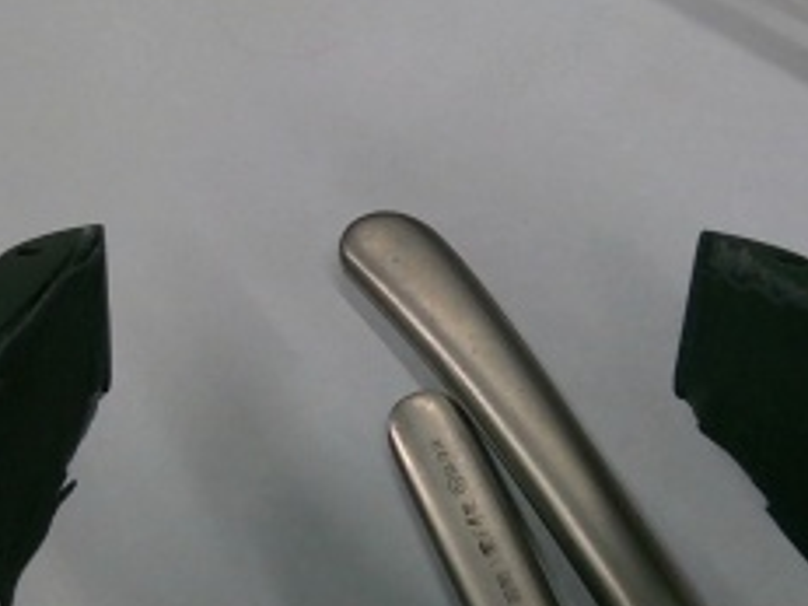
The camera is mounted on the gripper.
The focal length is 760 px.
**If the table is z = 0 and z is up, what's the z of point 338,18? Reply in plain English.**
It's 0 mm up.

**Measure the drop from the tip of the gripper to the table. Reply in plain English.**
The tips are 26 mm up.

